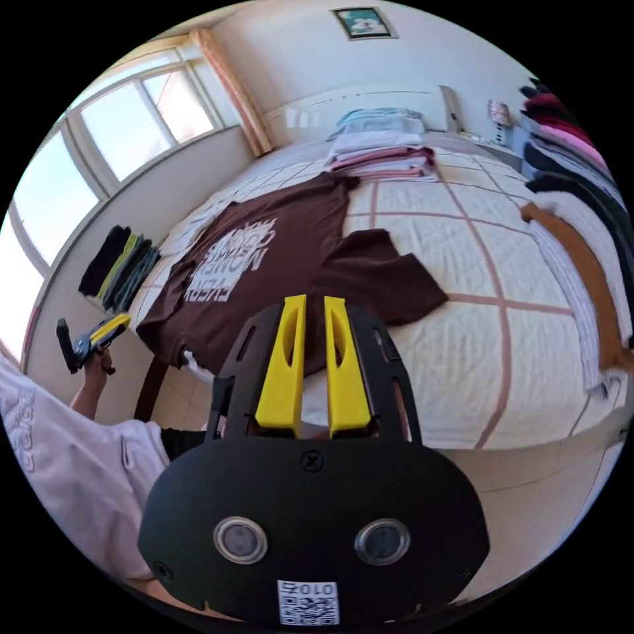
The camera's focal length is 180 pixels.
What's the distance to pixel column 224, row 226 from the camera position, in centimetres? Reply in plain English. Pixel column 224, row 226 has a depth from the camera of 50.6 cm.
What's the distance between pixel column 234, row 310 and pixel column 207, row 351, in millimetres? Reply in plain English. As the crow flies, pixel column 234, row 310 to pixel column 207, row 351 is 87 mm.
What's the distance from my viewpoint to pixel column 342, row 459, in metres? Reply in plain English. In this image, the depth of pixel column 342, row 459 is roughly 0.045 m.
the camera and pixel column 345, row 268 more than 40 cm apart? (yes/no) No.
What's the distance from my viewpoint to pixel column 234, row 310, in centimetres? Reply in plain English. Seen from the camera, pixel column 234, row 310 lies at a depth of 28.7 cm.
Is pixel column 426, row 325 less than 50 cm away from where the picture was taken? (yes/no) Yes.
